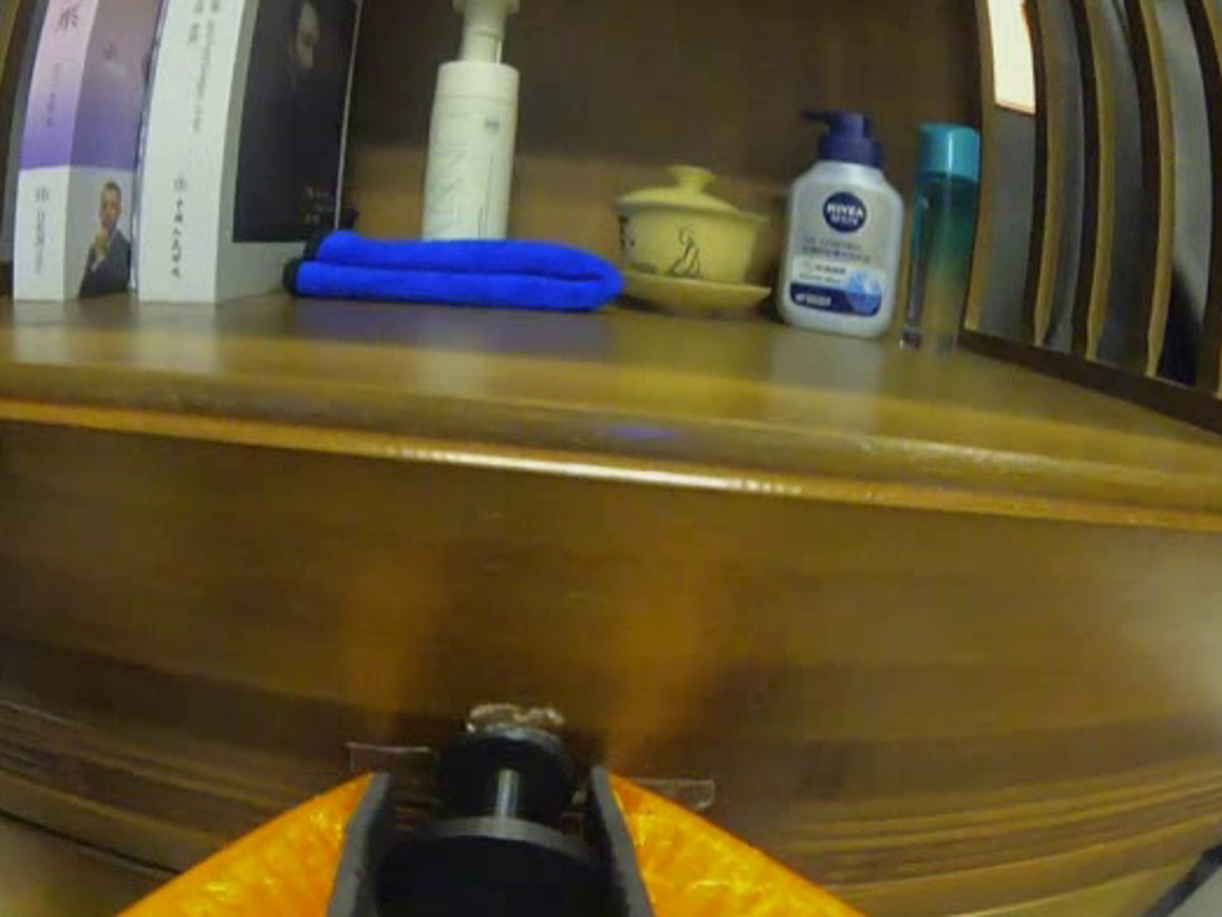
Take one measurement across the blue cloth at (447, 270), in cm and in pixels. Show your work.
True span ≈ 13.5 cm
Opposite edges: (300, 263), (619, 279)
Span in the image = √((619 - 300)² + (279 - 263)²) = 319 px
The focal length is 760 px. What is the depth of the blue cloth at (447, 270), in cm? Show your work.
Depth = focal length × true span / span in the image = 760 × 13.5 / 319 = 32.2 cm
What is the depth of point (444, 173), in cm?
35.2
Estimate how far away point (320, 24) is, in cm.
30.9
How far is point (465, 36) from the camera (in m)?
0.334
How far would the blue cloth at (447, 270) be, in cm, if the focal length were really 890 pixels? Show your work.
Depth = focal length × true span / span in the image = 890 × 13.5 / 319 = 37.7 cm
